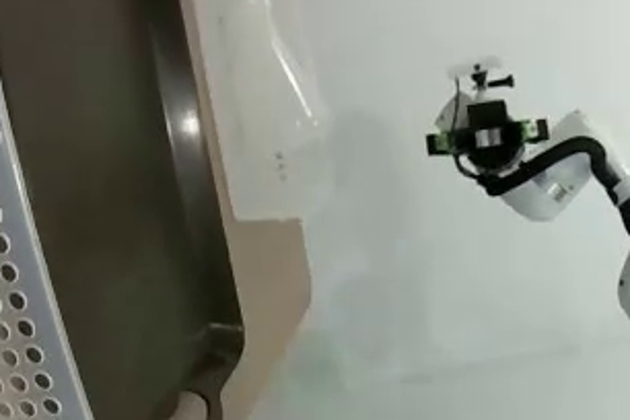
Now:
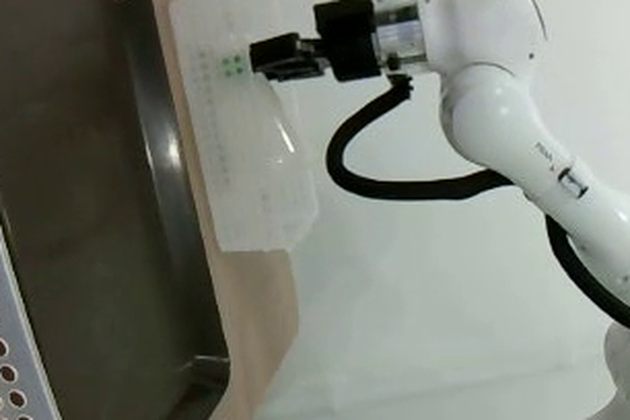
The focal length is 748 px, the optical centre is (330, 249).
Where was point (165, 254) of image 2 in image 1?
[182, 219]
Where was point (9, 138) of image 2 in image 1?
[28, 94]
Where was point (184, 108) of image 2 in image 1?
[202, 73]
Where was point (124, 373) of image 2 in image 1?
[139, 338]
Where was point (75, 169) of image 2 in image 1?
[93, 129]
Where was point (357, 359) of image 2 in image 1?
[366, 336]
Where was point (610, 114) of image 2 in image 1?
[625, 96]
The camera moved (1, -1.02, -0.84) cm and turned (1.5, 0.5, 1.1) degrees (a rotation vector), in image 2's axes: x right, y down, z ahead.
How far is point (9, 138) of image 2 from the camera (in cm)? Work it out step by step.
Same point in image 1: (28, 94)
Lens distortion: too large to triangulate
Estimated depth ≈ 40.8 cm
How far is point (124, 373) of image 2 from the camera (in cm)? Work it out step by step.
Same point in image 1: (139, 338)
Lens distortion: too large to triangulate
Estimated depth ≈ 50.6 cm
